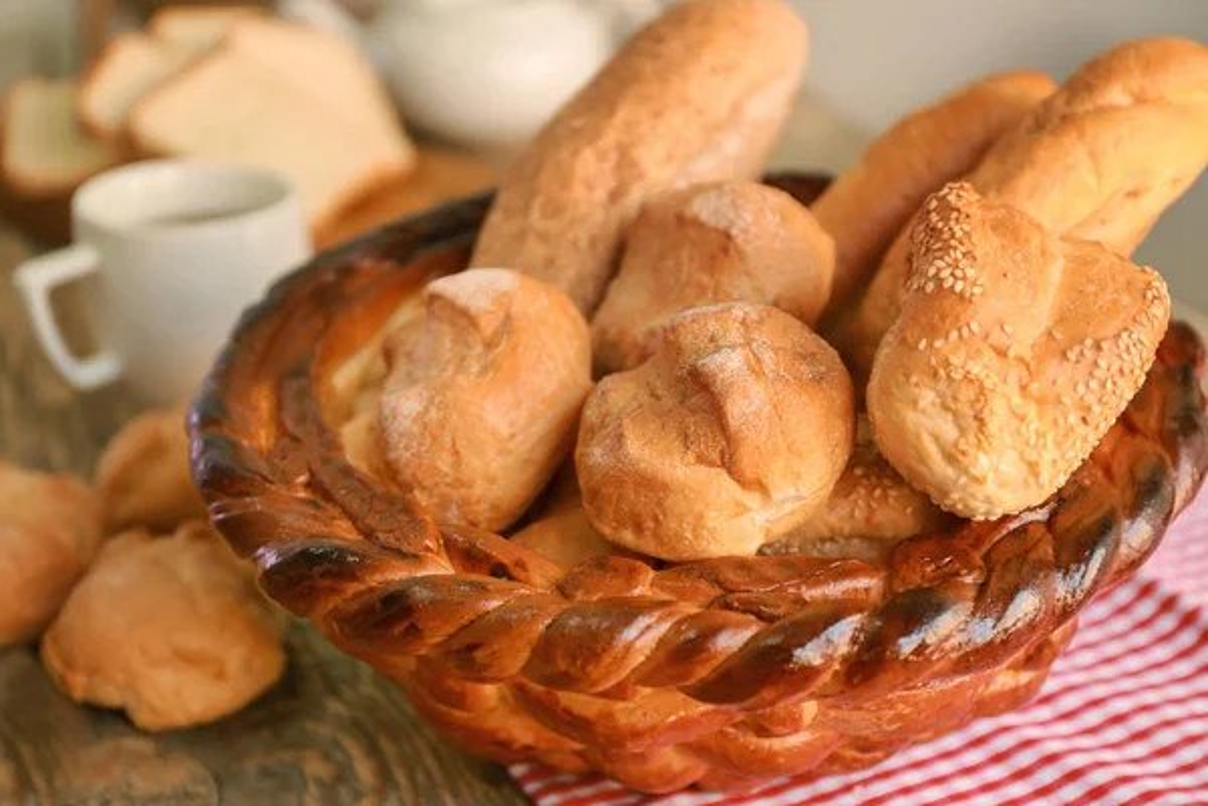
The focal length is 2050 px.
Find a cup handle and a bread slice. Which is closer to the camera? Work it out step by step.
Cup handle: pixel (47, 323), depth ≈ 74.3 cm
Bread slice: pixel (264, 129), depth ≈ 91.6 cm
Comparison: 74.3 < 91.6
Answer: cup handle
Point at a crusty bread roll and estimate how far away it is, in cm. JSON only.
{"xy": [1009, 353], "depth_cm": 51.0}
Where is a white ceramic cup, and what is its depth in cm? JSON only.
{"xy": [166, 271], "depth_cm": 70.1}
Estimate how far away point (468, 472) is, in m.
0.552
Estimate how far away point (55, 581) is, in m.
0.622
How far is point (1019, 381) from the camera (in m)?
0.511
